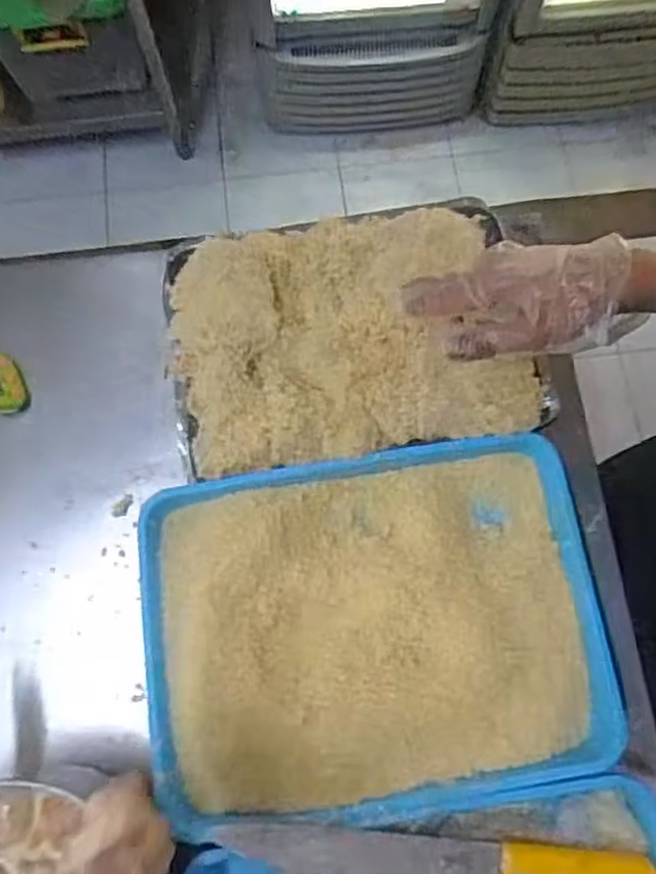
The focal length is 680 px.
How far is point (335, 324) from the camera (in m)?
0.658
